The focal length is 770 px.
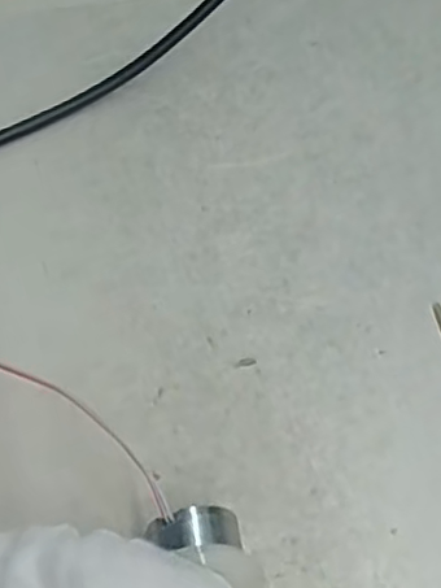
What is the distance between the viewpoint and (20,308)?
236 millimetres

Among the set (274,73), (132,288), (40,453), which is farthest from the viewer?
(274,73)

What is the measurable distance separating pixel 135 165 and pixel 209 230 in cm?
3.4

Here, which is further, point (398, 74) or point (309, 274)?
point (398, 74)

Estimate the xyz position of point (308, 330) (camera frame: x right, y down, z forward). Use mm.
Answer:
(26, 11, 240)

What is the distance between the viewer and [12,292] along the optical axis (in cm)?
23.8

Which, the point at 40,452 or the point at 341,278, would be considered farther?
the point at 341,278

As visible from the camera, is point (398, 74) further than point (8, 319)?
Yes

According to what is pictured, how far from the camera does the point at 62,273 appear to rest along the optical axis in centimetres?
24.1

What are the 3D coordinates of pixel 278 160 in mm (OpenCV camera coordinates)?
(20, -46, 260)

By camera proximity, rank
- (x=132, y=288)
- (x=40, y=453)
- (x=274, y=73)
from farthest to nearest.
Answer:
(x=274, y=73) → (x=132, y=288) → (x=40, y=453)

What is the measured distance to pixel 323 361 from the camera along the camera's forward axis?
0.237m

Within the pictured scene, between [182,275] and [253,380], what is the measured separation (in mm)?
39

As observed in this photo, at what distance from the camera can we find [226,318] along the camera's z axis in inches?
9.41

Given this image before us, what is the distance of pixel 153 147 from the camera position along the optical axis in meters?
0.256

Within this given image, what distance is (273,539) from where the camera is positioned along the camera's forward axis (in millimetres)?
220

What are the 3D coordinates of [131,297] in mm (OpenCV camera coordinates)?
(-28, 1, 240)

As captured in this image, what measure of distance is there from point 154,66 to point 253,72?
36 millimetres

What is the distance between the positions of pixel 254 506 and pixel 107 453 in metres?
0.043

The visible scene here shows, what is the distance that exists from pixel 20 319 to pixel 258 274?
2.98 inches

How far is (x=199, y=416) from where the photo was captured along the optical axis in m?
0.228

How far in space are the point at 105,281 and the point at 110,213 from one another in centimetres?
2.3

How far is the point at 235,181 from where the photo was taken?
25.6 cm
